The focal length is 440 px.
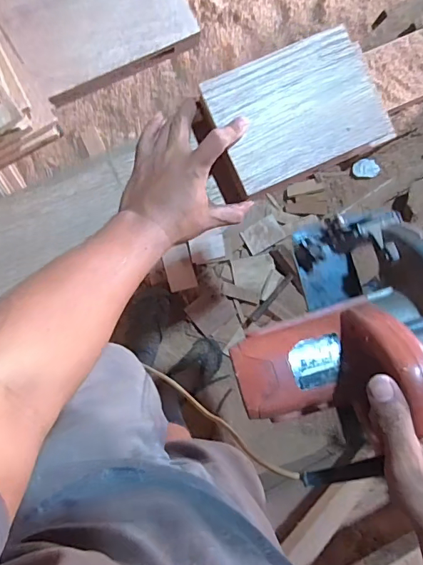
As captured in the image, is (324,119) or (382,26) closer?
(324,119)

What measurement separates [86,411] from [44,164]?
0.902m

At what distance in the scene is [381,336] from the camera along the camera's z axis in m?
0.344

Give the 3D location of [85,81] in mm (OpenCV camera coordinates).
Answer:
(-146, -234, 530)

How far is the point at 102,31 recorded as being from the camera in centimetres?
53.1

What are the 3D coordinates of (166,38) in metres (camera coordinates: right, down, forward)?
(-0.052, -0.286, 0.532)

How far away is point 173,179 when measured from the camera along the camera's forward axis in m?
0.473

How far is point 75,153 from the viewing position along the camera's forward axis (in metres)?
1.290

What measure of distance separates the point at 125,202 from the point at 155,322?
812mm

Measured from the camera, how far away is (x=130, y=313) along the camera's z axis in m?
1.263

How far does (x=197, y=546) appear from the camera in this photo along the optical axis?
0.294 metres

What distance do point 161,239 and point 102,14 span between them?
287 millimetres

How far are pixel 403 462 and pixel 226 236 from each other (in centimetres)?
102.5

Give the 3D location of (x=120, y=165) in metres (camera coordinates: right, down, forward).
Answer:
(-0.107, -0.137, 0.531)

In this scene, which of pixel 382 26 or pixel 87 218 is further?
pixel 382 26

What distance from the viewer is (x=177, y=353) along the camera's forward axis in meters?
1.318

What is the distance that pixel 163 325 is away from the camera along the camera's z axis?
4.282 ft

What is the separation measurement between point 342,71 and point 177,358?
978 millimetres

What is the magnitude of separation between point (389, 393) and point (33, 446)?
246mm

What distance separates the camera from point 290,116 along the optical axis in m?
0.494
